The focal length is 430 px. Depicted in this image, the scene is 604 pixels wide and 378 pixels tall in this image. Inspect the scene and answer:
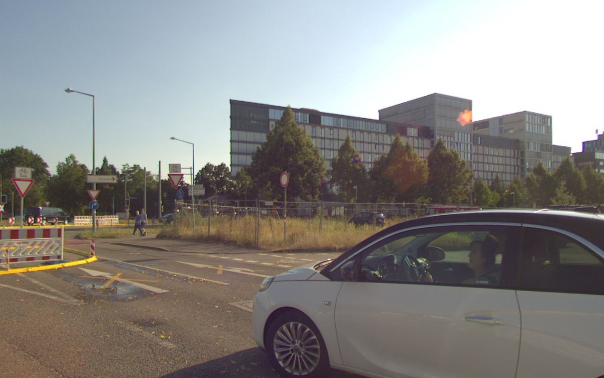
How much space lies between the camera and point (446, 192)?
68512 mm

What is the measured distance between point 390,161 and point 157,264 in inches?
2197

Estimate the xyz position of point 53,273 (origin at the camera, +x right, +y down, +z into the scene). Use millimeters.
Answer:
(-6753, 2225, 11052)

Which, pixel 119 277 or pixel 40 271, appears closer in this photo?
pixel 119 277

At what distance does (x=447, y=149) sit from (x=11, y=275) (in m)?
70.2

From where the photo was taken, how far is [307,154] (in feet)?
171

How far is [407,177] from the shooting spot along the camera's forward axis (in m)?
63.0

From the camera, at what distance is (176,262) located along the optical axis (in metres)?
13.6

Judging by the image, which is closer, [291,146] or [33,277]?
[33,277]

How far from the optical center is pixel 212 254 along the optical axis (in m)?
16.3

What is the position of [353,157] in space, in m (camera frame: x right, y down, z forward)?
(7.29, -4.31, 61.02)

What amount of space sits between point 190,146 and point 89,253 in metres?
34.3

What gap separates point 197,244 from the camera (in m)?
19.6

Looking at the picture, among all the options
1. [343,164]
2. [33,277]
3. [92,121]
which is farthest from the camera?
[343,164]

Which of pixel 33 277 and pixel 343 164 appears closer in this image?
pixel 33 277

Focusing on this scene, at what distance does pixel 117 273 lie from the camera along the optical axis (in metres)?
10.6

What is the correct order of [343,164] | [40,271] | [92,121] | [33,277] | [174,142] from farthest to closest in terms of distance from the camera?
[343,164]
[174,142]
[92,121]
[40,271]
[33,277]

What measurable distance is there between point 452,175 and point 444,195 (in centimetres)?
356

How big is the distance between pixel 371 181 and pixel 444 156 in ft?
43.6

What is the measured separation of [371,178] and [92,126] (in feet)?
148

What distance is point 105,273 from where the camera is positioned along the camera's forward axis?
10.4 metres

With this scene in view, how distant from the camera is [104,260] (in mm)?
13958

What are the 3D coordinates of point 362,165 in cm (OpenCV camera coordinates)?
(836, -317, 6014)
